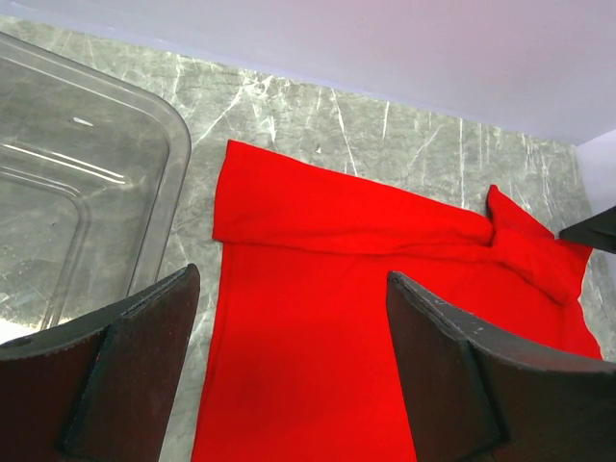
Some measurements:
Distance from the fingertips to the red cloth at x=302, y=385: 25cm.
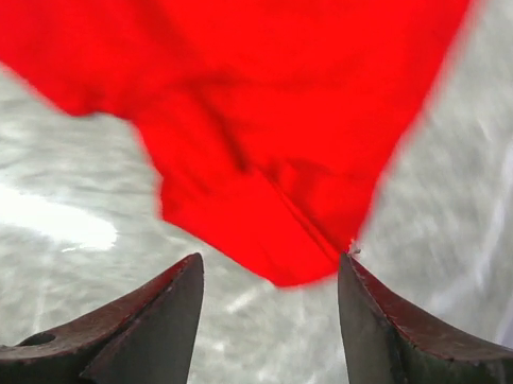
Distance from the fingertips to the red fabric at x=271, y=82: 15cm.
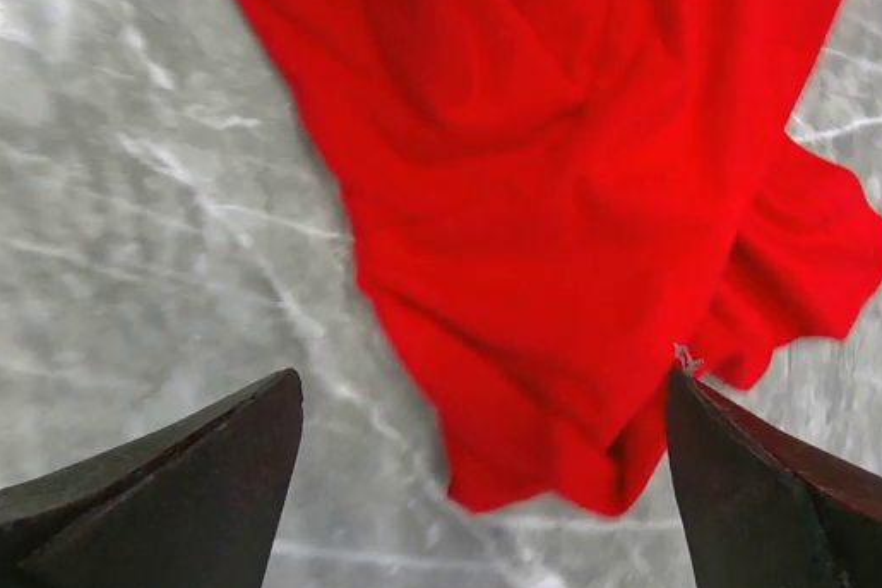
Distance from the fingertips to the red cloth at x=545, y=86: 9cm.
